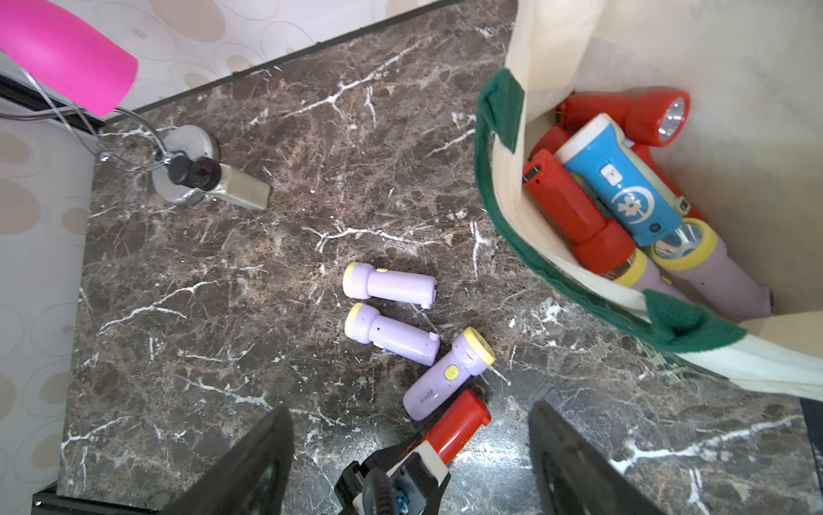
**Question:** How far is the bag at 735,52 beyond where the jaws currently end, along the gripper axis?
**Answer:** 21 centimeters

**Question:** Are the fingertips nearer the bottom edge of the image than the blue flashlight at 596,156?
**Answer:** Yes

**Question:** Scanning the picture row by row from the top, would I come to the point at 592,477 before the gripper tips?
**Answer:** No

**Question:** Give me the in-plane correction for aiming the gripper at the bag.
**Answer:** Right 25 centimeters / up 12 centimeters

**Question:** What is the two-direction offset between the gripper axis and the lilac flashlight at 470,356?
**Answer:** Right 7 centimeters / down 15 centimeters

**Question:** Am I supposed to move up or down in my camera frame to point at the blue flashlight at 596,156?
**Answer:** Up

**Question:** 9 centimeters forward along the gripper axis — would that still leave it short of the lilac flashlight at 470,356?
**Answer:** Yes

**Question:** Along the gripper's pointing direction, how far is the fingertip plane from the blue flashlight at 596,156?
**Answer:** 21 centimeters

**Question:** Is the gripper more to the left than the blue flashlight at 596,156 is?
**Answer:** Yes

